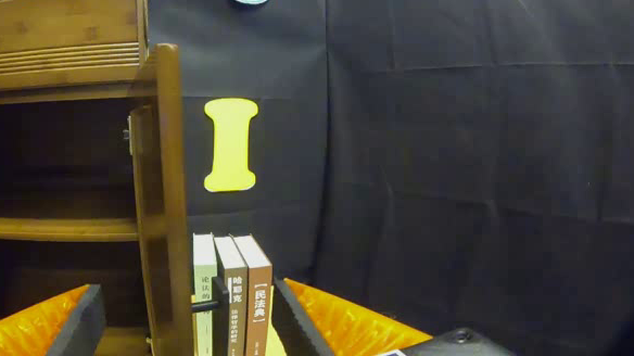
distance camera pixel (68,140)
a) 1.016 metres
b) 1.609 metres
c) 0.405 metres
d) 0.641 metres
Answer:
d
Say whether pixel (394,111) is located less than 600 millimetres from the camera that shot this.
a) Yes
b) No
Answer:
b
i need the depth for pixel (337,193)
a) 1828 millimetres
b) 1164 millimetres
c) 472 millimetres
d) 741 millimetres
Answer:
b
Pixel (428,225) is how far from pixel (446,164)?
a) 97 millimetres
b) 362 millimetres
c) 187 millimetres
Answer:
c
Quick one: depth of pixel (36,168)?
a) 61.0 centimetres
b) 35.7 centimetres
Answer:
a
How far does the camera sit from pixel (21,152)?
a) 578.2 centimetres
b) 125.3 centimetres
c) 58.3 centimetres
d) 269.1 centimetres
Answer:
c
